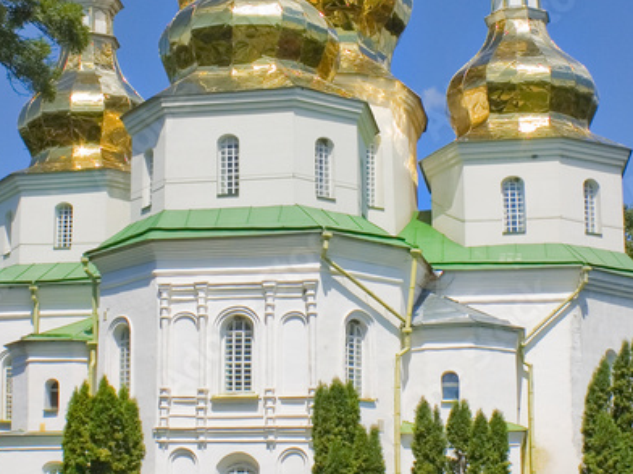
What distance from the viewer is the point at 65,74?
38234 millimetres

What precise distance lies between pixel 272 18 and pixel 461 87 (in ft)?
23.5

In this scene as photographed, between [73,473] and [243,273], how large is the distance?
16.5 feet

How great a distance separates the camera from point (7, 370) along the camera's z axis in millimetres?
36257

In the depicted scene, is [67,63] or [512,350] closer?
[512,350]

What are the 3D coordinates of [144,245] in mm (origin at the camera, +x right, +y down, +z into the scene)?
(-3448, 167, 28745)

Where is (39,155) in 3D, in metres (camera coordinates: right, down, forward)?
(-7.40, -2.19, 38.16)

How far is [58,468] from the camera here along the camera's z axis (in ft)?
110

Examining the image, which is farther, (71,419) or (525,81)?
(525,81)

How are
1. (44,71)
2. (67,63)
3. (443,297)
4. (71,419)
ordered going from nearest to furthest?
1. (44,71)
2. (71,419)
3. (443,297)
4. (67,63)

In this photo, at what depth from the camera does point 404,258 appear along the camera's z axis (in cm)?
3043

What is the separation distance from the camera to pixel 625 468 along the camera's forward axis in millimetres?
29669

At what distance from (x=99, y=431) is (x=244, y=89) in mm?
7628

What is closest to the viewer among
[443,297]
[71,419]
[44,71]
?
[44,71]

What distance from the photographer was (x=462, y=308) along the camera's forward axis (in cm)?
3062

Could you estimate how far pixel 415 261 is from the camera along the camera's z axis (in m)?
31.5

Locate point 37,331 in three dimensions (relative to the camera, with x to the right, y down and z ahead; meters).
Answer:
(-6.98, 2.35, 36.11)

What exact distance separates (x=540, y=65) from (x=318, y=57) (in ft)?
21.5

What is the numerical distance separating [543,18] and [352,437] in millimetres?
14852

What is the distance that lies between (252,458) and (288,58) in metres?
8.54

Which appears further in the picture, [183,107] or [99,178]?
[99,178]

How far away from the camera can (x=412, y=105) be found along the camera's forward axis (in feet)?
121

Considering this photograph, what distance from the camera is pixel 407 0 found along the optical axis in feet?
128
